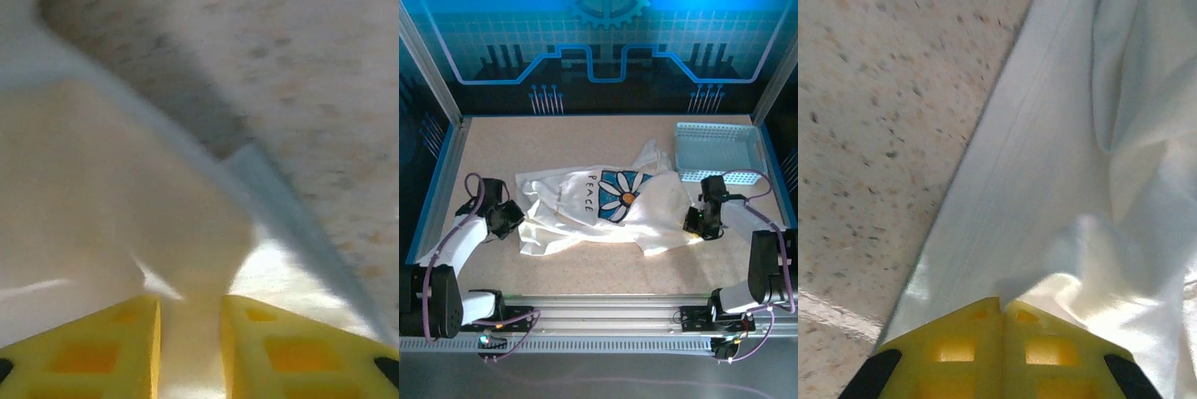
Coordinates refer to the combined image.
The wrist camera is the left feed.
Which way is the shirt at (34, 221) from the gripper, left or right?
=> To grasp the shirt at (34, 221), the jaws have to slide left.
How far forward along the gripper's pointing direction does the shirt at (34, 221) sit relative to the gripper's fingertips?
=> Ignoring sideways offset, the shirt at (34, 221) is ahead of the fingertips along the gripper's pointing direction by 1.7 cm.
